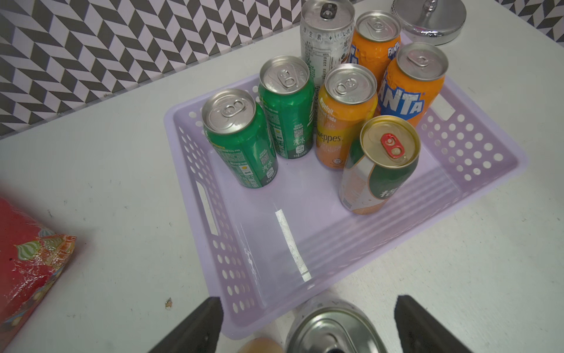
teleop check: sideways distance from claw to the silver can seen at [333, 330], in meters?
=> Right by 0.018 meters.
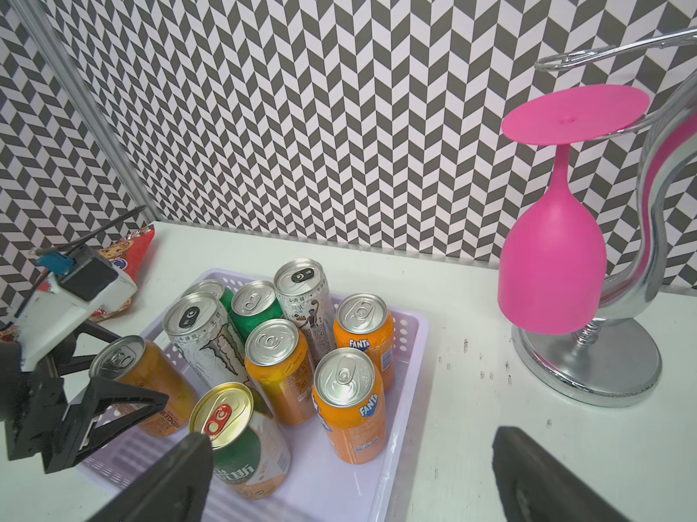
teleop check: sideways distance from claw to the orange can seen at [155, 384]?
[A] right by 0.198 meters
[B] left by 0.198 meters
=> B
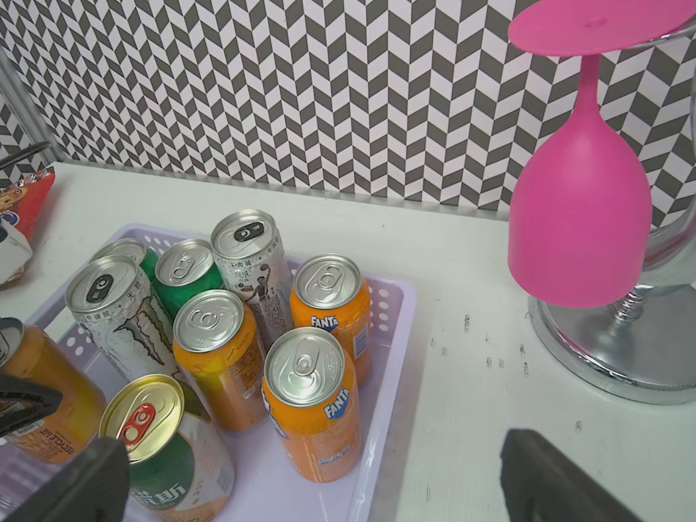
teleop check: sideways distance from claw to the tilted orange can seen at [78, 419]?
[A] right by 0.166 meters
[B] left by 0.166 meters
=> B
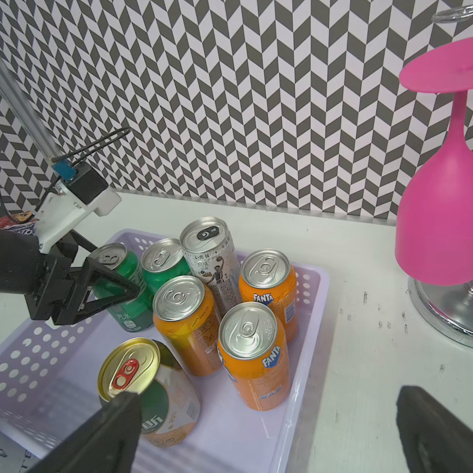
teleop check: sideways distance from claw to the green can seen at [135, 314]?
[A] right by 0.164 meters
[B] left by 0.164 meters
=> B
